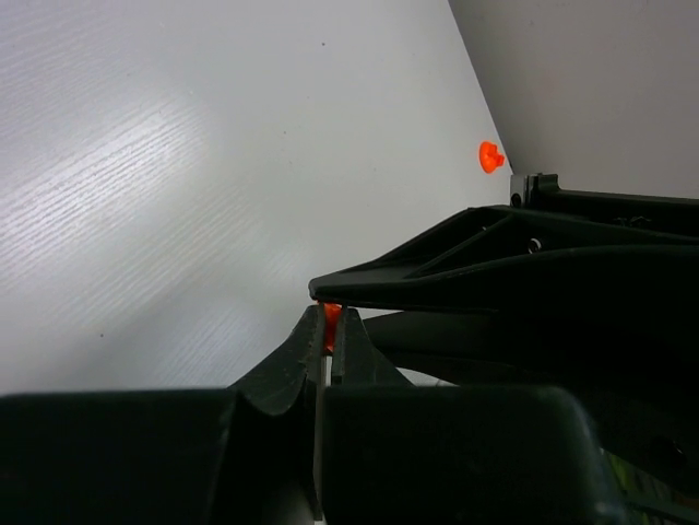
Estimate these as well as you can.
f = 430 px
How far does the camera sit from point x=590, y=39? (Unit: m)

That's 0.577 m.

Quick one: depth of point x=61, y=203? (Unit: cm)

25.9 cm from the camera.

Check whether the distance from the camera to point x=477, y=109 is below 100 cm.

yes

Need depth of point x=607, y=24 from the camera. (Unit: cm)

Around 55.6 cm.

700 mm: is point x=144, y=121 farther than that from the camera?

no

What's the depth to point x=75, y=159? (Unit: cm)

Somewhere near 26.5 cm.

